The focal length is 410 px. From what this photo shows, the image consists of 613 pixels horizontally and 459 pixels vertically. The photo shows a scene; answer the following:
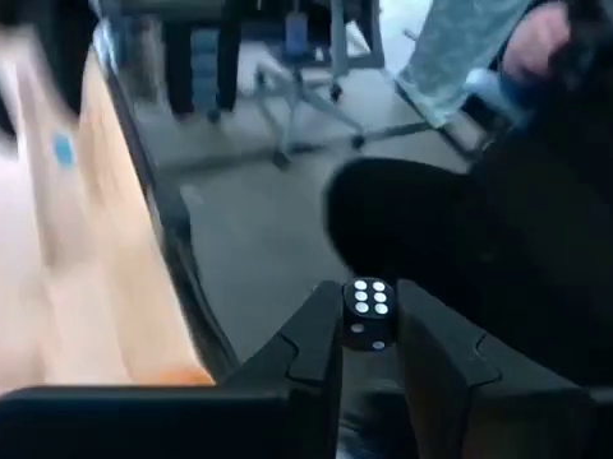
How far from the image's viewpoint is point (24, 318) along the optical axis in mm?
334

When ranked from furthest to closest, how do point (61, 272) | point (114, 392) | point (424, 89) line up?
1. point (424, 89)
2. point (61, 272)
3. point (114, 392)

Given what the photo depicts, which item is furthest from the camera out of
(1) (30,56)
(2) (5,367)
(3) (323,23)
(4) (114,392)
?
(3) (323,23)

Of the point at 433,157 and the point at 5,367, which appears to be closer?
the point at 5,367

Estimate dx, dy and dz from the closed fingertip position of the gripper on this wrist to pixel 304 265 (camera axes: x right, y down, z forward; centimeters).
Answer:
(-2.0, 11.7, 144.6)

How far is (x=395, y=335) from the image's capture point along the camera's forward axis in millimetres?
93

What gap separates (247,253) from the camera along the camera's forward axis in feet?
5.078

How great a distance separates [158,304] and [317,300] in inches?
12.00

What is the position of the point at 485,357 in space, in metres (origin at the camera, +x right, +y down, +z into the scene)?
(0.029, 0.020, 0.064)

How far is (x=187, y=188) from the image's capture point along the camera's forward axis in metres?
1.703

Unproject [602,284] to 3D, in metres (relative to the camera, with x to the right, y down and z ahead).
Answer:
(0.376, 0.071, 0.503)

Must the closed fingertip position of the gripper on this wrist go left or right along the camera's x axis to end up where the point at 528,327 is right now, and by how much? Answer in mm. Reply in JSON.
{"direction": "right", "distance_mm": 302}

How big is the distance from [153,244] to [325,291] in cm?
33.9

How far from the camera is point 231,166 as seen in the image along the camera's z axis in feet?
6.003

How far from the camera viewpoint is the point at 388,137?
90.01 inches

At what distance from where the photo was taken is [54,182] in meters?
0.424

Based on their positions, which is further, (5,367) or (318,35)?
(318,35)

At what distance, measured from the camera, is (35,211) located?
0.399 m

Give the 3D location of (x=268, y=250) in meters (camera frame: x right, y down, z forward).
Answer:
(-0.140, 0.080, 1.576)

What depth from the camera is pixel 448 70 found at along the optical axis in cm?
244.0

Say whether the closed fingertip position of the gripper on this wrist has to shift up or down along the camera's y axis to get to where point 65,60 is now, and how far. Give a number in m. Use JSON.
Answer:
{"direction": "up", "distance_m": 0.105}

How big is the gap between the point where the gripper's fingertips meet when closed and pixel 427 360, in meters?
0.038

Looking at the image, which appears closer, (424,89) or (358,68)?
(358,68)

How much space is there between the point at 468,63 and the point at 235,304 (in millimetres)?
1928

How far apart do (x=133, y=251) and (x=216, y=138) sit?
1620mm

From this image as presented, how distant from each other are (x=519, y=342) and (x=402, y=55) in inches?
107.10

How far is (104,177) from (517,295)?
556 mm
